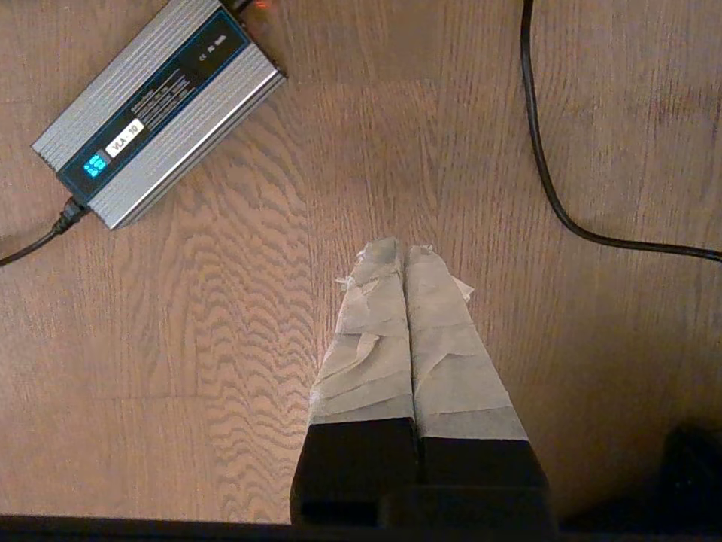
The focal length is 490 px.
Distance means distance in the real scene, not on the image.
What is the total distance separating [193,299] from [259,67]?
25.4cm

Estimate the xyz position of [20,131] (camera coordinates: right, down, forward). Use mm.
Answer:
(-347, -142, 490)

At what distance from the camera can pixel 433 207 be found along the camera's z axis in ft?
1.66

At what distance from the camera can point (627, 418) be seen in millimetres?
564

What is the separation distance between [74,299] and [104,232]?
0.291ft

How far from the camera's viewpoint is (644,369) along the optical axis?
1.799ft

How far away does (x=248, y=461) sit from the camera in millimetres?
586

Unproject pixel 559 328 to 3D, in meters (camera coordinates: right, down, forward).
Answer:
(0.215, 0.063, 0.537)

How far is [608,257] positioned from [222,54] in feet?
1.40

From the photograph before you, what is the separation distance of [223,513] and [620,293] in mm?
536

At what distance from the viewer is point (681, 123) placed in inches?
18.99

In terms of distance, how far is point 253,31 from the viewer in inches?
18.37

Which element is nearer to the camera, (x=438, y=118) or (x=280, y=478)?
(x=438, y=118)

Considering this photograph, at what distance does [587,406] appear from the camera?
0.56m

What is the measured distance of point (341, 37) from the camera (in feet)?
1.52

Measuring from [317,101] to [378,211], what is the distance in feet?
0.41

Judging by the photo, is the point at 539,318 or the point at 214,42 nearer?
the point at 214,42

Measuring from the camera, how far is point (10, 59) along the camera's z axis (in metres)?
0.47

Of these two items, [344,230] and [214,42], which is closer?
[214,42]

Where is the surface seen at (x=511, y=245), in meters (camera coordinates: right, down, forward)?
(0.157, -0.026, 0.514)

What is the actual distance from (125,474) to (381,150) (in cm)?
49.7
